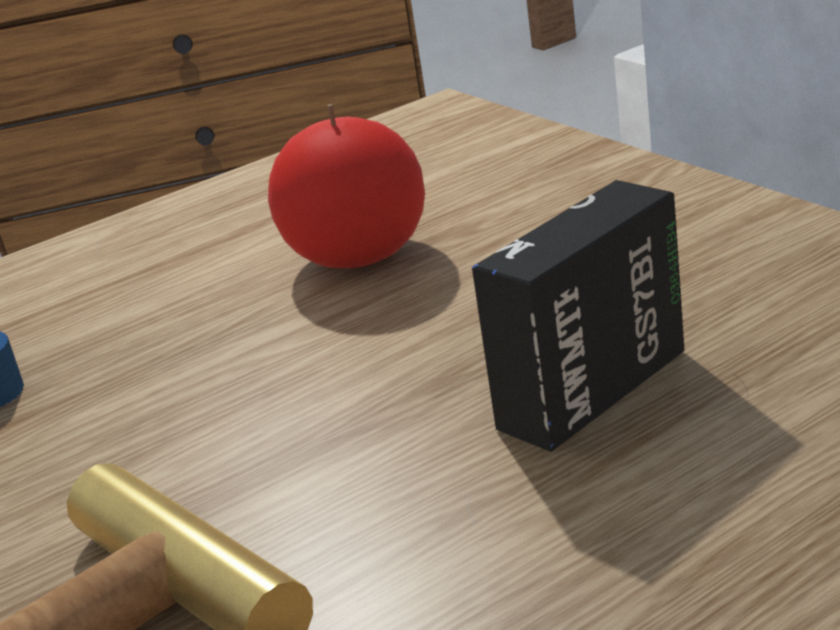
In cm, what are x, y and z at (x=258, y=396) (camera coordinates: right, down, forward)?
(-6.8, 3.4, 56.4)

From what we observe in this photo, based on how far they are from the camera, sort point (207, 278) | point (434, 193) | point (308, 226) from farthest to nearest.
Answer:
point (434, 193), point (207, 278), point (308, 226)

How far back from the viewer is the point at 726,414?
0.50m

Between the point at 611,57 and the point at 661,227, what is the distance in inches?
102.37

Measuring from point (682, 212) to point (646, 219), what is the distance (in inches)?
6.46

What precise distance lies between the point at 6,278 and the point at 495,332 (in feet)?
1.11

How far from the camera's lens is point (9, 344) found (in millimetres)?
593

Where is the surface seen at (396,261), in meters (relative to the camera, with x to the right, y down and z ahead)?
(-0.012, -0.027, 0.659)

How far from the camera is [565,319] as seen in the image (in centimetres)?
48.1

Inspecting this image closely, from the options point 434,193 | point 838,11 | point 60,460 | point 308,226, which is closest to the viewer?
point 60,460

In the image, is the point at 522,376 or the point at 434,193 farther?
the point at 434,193

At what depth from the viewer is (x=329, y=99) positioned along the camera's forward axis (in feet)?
6.42

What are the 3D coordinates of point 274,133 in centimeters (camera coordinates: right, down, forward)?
(-21.4, -26.7, 196.1)

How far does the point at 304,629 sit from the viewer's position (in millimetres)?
423

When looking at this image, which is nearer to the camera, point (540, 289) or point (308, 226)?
point (540, 289)

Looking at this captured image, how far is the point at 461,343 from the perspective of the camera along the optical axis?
0.58 meters

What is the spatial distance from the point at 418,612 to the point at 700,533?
9.7 centimetres

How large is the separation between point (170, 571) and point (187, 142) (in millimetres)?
1565

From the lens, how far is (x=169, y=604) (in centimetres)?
44.2

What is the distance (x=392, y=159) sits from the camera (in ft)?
2.05

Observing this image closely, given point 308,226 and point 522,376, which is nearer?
point 522,376

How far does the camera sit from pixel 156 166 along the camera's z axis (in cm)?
194.8
